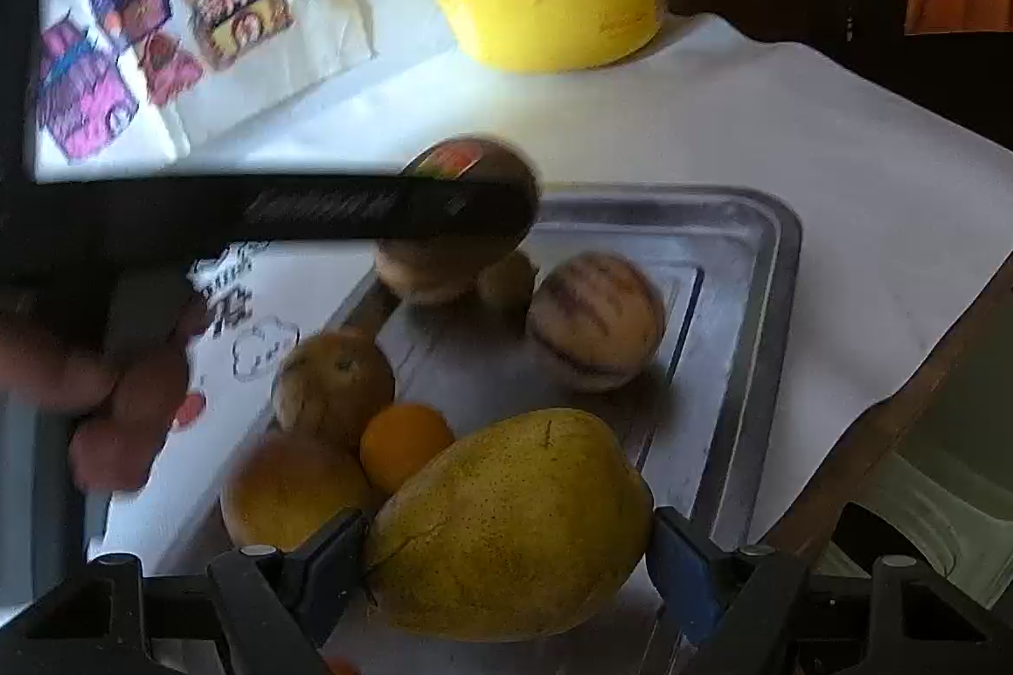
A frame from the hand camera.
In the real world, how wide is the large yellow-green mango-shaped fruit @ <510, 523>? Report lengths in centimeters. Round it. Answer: roughly 6 centimeters
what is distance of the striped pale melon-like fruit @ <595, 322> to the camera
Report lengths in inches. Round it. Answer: roughly 9 inches
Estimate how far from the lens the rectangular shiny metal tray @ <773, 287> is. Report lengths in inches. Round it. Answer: roughly 9 inches
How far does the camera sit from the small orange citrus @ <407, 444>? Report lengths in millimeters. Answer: roughly 222 millimeters
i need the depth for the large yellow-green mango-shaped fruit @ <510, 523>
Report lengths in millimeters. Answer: roughly 119 millimeters
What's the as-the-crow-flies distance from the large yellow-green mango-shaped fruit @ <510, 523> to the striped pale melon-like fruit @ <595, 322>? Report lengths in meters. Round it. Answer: roughly 0.11 meters
